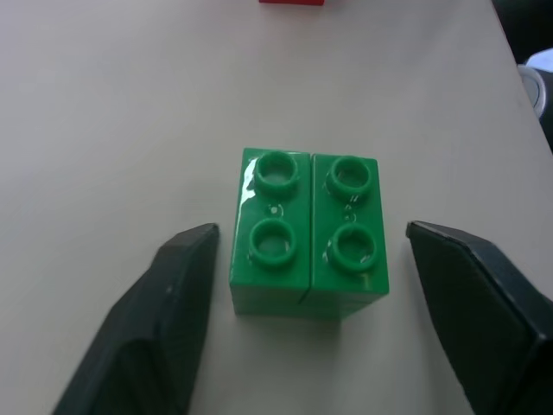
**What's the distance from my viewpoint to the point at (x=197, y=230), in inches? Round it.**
4 in.

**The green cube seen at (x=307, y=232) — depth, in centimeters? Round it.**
8 cm.

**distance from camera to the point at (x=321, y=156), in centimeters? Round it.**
9 cm.

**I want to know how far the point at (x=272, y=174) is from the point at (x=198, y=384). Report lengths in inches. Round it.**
2 in.

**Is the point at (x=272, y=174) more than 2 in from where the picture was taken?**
Yep.

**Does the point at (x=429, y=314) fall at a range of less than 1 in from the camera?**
Nope.

